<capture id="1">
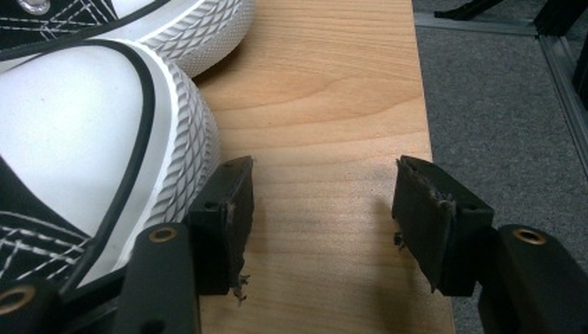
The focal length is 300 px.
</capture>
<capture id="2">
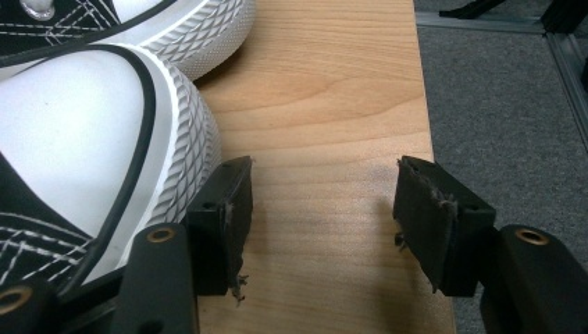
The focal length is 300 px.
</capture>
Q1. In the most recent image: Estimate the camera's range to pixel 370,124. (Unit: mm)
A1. 129 mm from the camera.

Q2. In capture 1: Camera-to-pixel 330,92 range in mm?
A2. The depth is 138 mm.

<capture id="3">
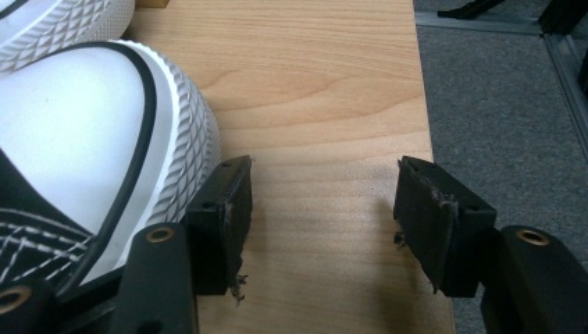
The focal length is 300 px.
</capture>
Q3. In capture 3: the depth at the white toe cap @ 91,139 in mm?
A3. Roughly 73 mm from the viewpoint.

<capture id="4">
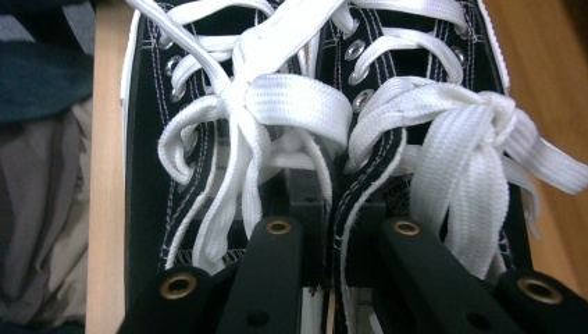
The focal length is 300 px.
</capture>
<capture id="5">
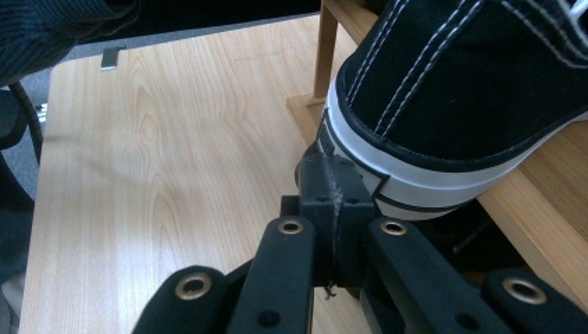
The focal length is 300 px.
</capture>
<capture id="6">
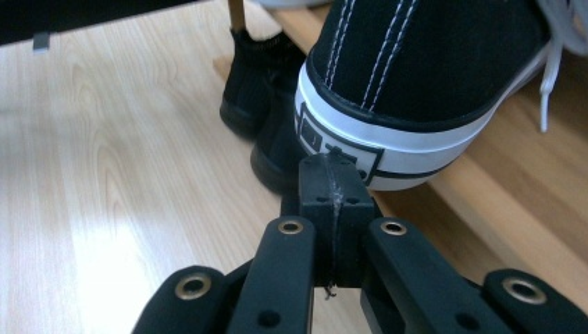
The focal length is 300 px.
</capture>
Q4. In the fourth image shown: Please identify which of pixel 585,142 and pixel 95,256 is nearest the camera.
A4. The closer one is pixel 95,256.

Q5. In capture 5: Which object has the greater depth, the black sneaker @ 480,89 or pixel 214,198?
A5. Pixel 214,198 sits farther back.

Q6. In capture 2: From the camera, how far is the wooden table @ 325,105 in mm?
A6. Looks like 136 mm.

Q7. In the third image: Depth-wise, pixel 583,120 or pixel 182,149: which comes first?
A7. Pixel 182,149, I think.

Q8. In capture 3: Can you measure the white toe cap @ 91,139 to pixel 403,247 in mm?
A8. approx 98 mm

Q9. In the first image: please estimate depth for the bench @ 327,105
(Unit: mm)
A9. It's roughly 135 mm from the lens.

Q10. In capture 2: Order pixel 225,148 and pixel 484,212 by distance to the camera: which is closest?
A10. The closer one is pixel 484,212.

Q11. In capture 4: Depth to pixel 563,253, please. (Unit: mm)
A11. About 351 mm.

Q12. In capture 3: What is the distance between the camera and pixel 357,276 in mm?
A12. I'd estimate 99 mm.

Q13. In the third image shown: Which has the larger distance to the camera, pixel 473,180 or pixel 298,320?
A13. Pixel 473,180 is deeper.

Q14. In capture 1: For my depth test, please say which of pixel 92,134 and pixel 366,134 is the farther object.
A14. Probably pixel 366,134.

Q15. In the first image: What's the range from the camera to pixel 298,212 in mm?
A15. Maybe 110 mm.

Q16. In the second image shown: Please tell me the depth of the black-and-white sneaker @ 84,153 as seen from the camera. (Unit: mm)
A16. Depth: 72 mm.

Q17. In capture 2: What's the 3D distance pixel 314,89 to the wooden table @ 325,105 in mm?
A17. Roughly 10 mm in a straight line.

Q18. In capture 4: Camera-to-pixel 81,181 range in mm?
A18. Roughly 380 mm from the viewpoint.

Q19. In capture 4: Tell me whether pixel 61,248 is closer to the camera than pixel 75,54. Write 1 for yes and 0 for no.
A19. 1

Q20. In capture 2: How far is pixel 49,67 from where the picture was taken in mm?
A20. About 83 mm from the camera.

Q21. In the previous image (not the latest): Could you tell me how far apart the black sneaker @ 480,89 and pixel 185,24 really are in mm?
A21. That's roughly 1229 mm.

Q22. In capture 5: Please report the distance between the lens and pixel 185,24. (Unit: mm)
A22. Close to 1122 mm.

